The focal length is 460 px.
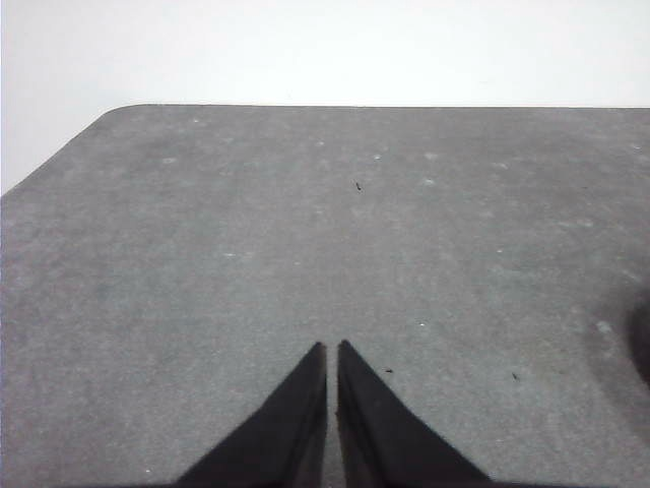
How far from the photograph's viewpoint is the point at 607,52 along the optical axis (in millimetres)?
674

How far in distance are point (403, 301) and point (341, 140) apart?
317 mm

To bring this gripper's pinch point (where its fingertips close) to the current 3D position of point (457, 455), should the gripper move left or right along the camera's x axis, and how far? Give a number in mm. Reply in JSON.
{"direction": "right", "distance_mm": 19}

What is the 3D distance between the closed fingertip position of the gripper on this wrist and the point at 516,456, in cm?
15.3

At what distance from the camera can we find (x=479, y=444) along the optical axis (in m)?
0.23

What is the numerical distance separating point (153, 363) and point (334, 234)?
0.18 metres

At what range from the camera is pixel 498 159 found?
54.3 centimetres

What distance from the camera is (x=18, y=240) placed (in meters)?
0.38

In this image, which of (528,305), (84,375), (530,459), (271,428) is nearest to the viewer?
(271,428)

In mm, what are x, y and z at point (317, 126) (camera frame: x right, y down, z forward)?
(-21, -161, 629)

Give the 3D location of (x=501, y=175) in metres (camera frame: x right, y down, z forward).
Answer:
(0.184, -0.075, 0.504)

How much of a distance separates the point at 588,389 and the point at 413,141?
0.39 m

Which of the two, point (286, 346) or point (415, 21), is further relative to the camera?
point (415, 21)

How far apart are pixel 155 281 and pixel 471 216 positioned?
0.28 meters

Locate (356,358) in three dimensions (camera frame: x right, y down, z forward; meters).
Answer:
(0.006, 0.027, 0.110)

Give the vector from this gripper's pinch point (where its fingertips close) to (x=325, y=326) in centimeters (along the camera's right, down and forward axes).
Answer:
(-0.6, 2.4, 17.7)

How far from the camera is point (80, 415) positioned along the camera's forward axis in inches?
9.54

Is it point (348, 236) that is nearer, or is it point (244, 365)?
point (244, 365)

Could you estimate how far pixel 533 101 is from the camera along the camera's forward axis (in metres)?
0.71

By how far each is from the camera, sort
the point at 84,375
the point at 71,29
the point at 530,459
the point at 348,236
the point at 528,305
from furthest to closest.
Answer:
the point at 71,29 → the point at 348,236 → the point at 528,305 → the point at 84,375 → the point at 530,459

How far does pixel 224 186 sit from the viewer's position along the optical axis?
1.552 feet

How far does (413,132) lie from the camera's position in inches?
24.18

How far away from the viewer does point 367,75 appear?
684 mm

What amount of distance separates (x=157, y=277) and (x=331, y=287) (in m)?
0.13

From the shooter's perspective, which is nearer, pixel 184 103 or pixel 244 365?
pixel 244 365

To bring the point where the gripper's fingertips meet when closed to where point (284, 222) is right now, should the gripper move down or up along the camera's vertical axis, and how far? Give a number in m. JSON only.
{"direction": "up", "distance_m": 0.050}

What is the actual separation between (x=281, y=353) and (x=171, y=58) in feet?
1.79
